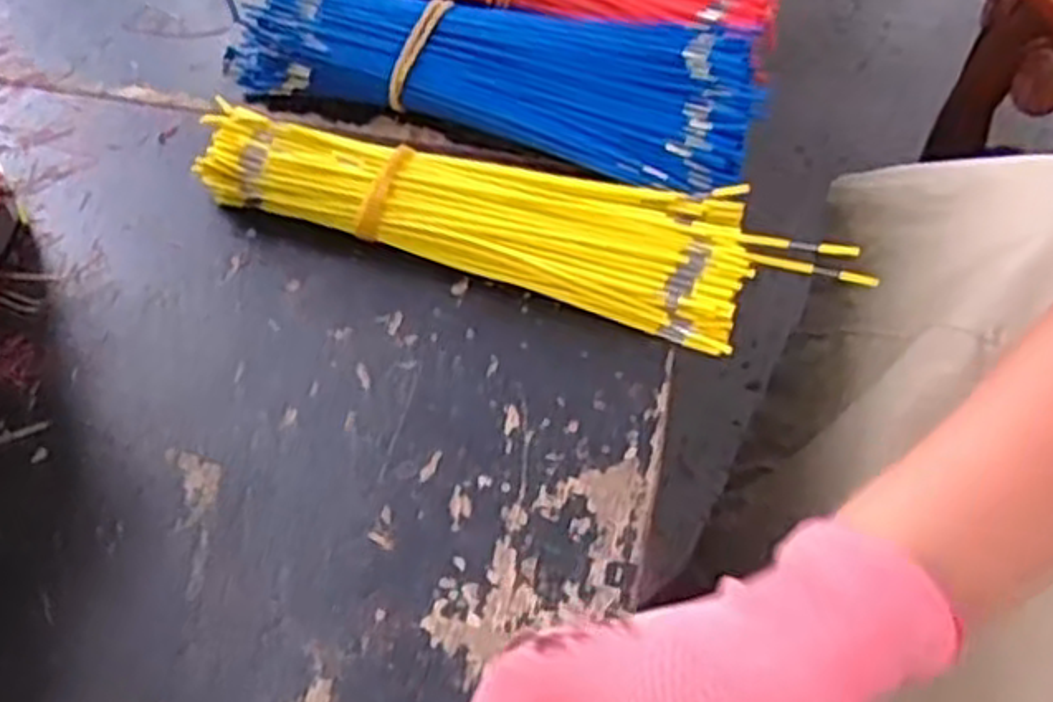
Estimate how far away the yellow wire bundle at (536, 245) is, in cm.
46.9
